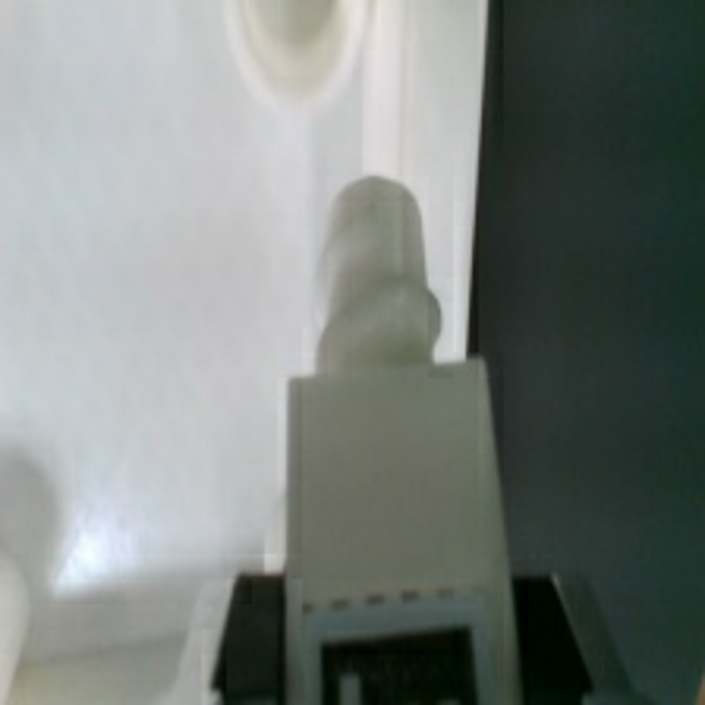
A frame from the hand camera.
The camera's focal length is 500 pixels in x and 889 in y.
### The spot at column 187, row 303 and the spot at column 155, row 234: distance (inches)?
0.6 inches

### Report the depth value at the spot at column 653, row 287.
A) 7.2 inches
B) 3.4 inches
A)

### Estimate how far from the lens the spot at column 199, row 64 is.
A) 5.6 inches
B) 9.2 inches
A)

### Find the distance between the spot at column 171, row 561 and the spot at column 586, row 313.
A) 4.3 inches
B) 6.2 inches
C) 3.0 inches
B)

